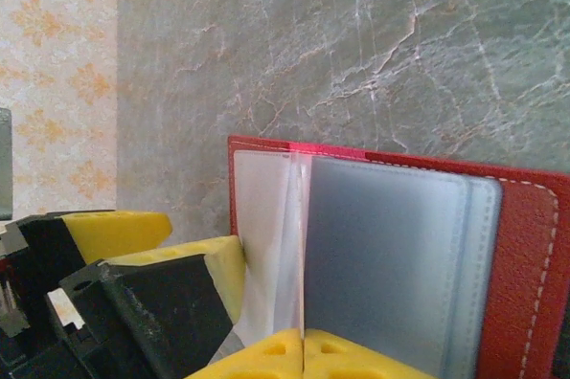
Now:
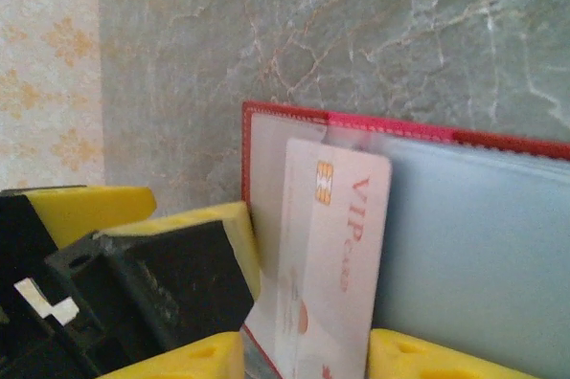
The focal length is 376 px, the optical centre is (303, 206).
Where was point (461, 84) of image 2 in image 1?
[359, 134]
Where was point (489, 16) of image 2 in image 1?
[371, 90]
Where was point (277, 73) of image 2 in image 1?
[251, 120]
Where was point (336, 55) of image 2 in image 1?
[289, 109]
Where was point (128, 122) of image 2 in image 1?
[139, 155]
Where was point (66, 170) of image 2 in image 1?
[82, 198]
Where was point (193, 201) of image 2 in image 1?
[190, 222]
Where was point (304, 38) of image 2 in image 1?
[269, 95]
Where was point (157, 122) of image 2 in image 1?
[163, 155]
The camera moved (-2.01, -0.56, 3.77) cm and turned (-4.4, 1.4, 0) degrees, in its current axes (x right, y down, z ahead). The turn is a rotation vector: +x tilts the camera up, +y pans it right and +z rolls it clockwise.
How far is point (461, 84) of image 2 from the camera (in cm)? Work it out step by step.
In image 1: (359, 134)
Lens distortion: small
With the camera's turn undone = (359, 134) rotated by (4.4, -1.4, 0) degrees = (351, 104)
Shift in x = 351 − 461 = -110 px
Pixels from centre = 351 − 303 = 48 px
Depth = (focal length × move right − pixels from centre × move ahead) ÷ shift = (376 × (-2.01) − 48 × 3.77) ÷ (-110) = (-755.76 − 180.96) ÷ (-110) = -936.72 ÷ (-110) = 8.5 cm
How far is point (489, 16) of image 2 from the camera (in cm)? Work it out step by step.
In image 1: (371, 90)
Lens distortion: small
With the camera's turn undone = (371, 90) rotated by (4.4, -1.4, 0) degrees = (363, 58)
Shift in x = 363 − 489 = -126 px
Pixels from centre = 363 − 303 = 60 px
Depth = (focal length × move right − pixels from centre × move ahead) ÷ shift = (376 × (-2.01) − 60 × 3.77) ÷ (-126) = (-755.76 − 226.2) ÷ (-126) = -981.96 ÷ (-126) = 7.8 cm
